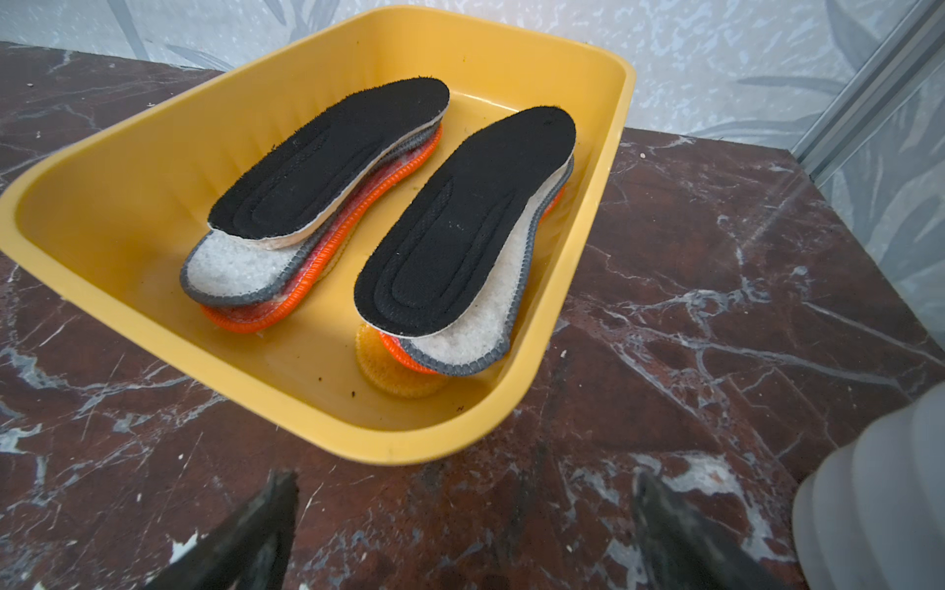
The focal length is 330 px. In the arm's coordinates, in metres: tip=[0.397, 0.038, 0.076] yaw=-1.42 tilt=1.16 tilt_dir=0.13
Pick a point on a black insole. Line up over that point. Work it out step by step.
Black insole: at (425, 273)
Where the gripper would land: (455, 523)
Error right in the image ≈ -0.020 m
Error up in the image ≈ 0.101 m
Image right, in the arm's axes = (cos(yaw), sin(yaw)) = (cos(-1.42), sin(-1.42)) = (0.150, -0.989)
Image up, in the arm's axes = (-sin(yaw), cos(yaw)) = (0.989, 0.150)
Move = error right × image right + error up × image up = -0.020 × (0.150, -0.989) + 0.101 × (0.989, 0.150) = (0.097, 0.035) m
Goal = tip + move = (0.397, 0.038) + (0.097, 0.035) = (0.494, 0.073) m
Distance to move = √(0.097² + 0.035²) = 0.103 m
Already lined up (within 0.02 m)? 0.103 ≥ 0.02, so no
